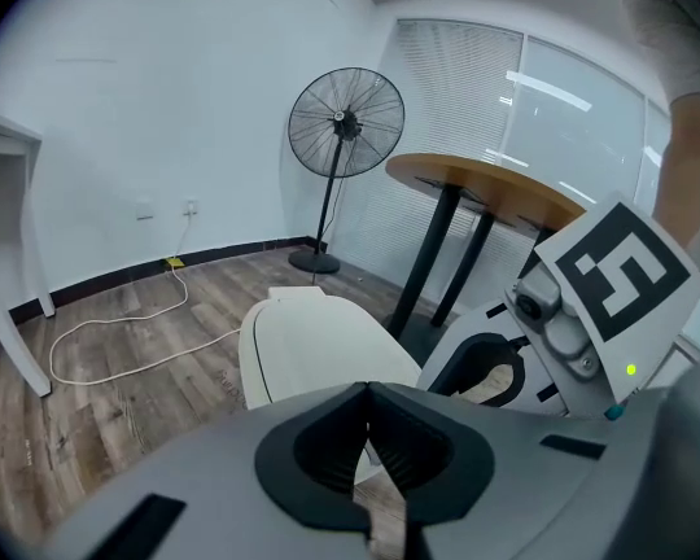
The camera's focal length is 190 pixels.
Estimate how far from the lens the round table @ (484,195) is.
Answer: Roughly 50.9 cm from the viewpoint.
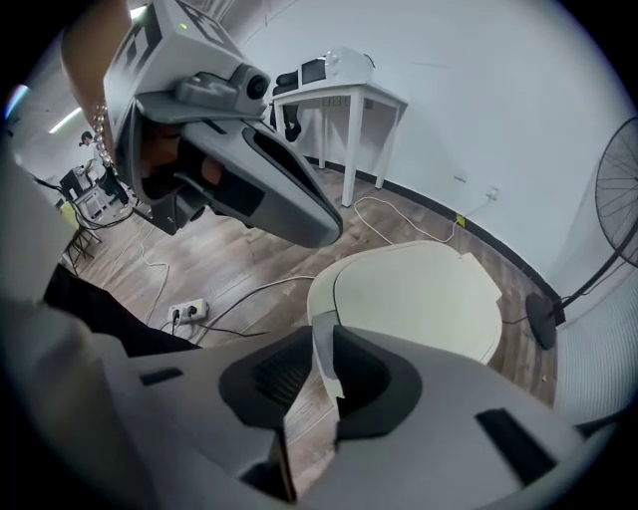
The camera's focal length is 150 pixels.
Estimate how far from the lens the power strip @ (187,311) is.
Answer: Roughly 48.7 cm from the viewpoint.
